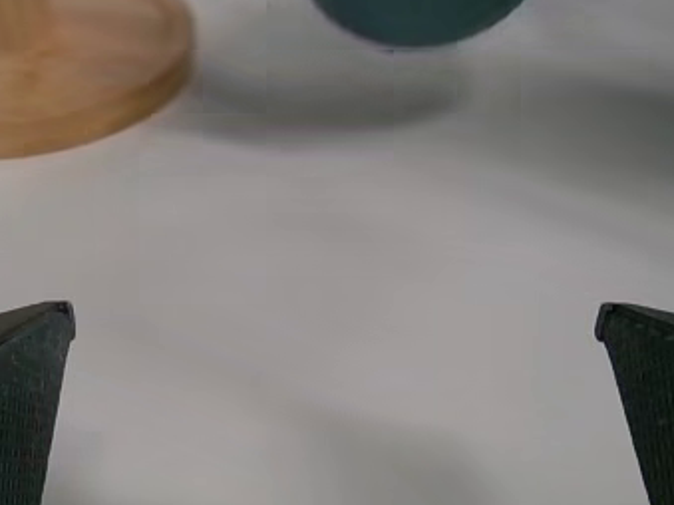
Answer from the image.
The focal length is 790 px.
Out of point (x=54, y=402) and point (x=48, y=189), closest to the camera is point (x=54, y=402).
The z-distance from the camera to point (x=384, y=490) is 15.5 cm.
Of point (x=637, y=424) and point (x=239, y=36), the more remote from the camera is point (x=239, y=36).
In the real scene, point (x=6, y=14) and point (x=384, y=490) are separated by 20.7 cm, point to point.
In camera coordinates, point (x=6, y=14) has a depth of 26.2 cm.
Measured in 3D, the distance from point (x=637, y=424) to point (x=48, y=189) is 18.7 cm.
